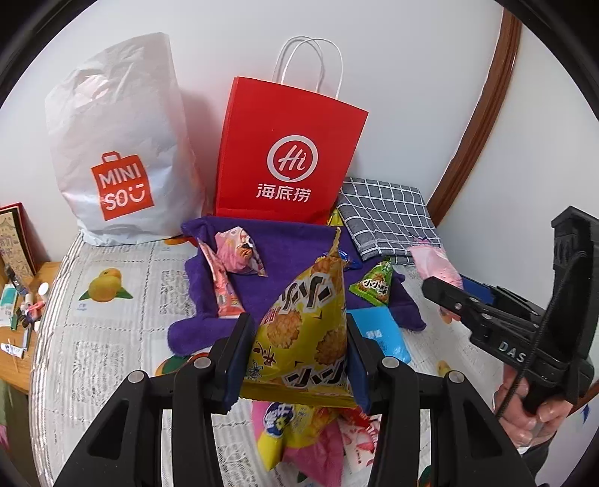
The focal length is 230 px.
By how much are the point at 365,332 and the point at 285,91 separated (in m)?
0.335

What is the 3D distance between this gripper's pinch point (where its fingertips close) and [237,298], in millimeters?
174

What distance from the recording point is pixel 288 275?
0.363 m

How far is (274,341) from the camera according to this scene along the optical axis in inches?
3.60

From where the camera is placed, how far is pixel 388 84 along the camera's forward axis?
0.372m

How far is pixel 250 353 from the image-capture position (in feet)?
0.326

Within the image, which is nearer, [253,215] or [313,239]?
[253,215]

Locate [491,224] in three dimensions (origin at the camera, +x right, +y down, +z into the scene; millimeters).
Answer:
(604, -109, 511)

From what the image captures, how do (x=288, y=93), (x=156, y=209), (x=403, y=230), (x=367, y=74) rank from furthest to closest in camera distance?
(x=403, y=230) → (x=367, y=74) → (x=156, y=209) → (x=288, y=93)

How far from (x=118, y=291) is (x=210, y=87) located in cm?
36.2

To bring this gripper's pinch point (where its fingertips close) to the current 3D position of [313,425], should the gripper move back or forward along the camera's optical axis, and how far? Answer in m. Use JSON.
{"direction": "forward", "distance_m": 0.027}

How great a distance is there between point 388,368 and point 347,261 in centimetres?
35.0

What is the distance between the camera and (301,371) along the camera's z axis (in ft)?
0.285

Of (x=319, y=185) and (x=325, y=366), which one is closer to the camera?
(x=325, y=366)

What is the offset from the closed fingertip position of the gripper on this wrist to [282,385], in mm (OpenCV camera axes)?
(-6, 20, -41)

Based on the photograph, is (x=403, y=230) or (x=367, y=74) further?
(x=403, y=230)

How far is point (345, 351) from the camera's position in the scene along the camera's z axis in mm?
92

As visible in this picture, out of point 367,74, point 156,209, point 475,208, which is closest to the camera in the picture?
point 156,209

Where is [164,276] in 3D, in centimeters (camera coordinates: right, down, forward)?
(-18.7, 2.3, 29.3)

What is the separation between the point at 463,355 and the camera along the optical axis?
1.072 ft

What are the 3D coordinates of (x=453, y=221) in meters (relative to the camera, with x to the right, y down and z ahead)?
(0.540, -0.131, 0.648)

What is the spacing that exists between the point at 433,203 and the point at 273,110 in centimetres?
64.7

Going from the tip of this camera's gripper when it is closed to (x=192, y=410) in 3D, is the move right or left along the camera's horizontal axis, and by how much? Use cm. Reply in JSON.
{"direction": "left", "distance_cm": 3.0}

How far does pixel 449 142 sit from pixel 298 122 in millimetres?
550

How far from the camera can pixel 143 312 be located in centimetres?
24.2

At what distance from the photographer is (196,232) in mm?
346

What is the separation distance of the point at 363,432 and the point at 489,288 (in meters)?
0.189
